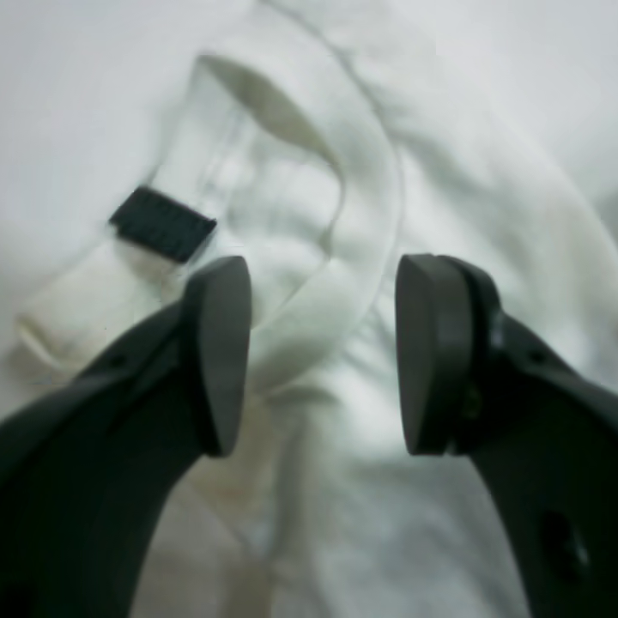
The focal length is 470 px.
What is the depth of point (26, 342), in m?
0.23
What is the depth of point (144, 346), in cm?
8.8
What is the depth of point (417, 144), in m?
0.19
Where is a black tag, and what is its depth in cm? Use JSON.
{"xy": [164, 224], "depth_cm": 21.4}
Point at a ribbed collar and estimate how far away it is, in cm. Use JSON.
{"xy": [370, 197], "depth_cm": 19.8}
